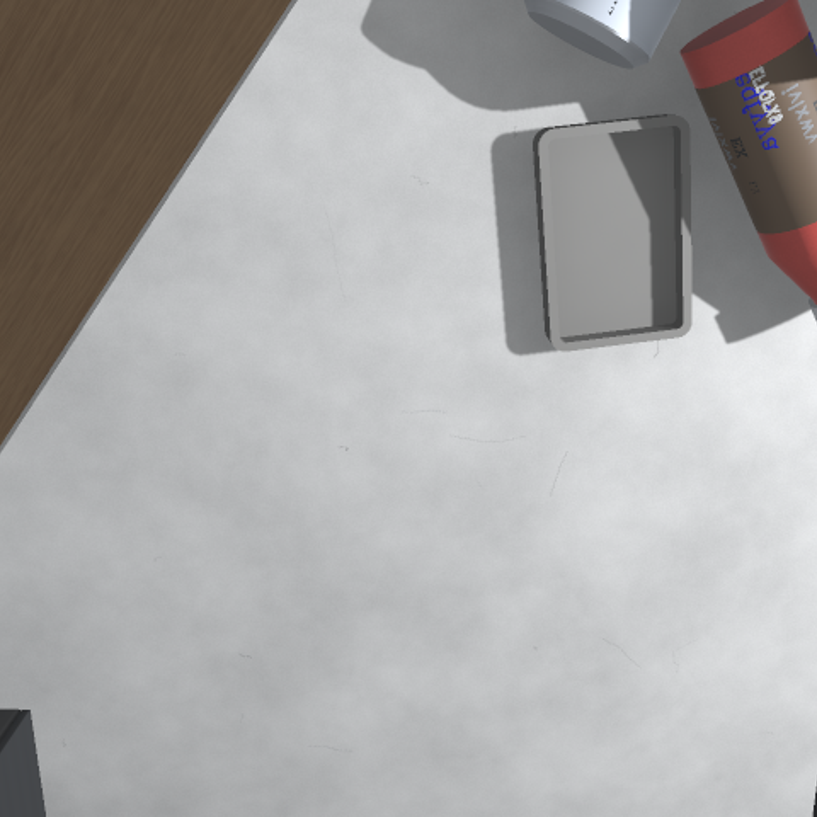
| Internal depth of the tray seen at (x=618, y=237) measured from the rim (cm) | 0.9 cm |
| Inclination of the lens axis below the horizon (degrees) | 70 degrees |
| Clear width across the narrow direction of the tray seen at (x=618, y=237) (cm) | 5.5 cm |
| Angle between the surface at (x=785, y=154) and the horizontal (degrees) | 23 degrees |
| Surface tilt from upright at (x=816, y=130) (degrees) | 76 degrees |
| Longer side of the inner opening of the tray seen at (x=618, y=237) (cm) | 8.6 cm |
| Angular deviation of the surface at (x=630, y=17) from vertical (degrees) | 73 degrees |
